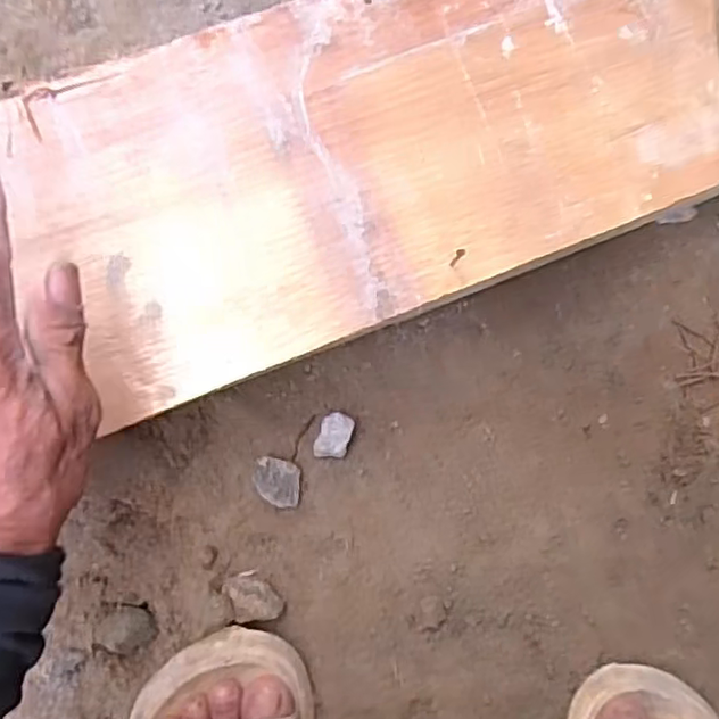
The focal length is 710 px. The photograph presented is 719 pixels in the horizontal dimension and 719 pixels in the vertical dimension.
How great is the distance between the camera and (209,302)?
0.403 meters

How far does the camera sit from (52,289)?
0.308m

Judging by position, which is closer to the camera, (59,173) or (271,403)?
(59,173)

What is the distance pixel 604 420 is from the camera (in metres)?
0.490

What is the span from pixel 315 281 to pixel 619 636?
31.6 cm

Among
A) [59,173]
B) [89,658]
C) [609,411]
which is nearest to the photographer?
[59,173]

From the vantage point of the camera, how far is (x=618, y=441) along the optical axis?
1.608 feet

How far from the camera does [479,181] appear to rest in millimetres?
424

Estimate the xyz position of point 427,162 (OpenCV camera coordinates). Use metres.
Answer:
(0.040, -0.117, 0.421)

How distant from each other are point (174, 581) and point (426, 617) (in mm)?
164

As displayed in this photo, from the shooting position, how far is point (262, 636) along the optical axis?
1.433 ft

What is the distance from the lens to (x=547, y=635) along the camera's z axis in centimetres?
47.5

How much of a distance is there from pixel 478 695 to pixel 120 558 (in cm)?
24.9

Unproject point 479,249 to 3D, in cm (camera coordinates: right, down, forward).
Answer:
(7.1, -6.5, 42.1)

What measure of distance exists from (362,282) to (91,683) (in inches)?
11.85

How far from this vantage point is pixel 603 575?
1.587 ft

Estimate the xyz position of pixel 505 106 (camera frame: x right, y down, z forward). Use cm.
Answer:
(8.8, -15.3, 42.8)

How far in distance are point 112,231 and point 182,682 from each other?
264mm

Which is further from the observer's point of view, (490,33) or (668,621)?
(668,621)

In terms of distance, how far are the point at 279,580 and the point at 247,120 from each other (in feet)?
0.937

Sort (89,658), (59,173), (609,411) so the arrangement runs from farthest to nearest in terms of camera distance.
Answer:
(609,411) > (89,658) > (59,173)

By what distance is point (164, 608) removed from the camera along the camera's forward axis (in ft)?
1.485

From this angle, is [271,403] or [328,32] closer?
[328,32]
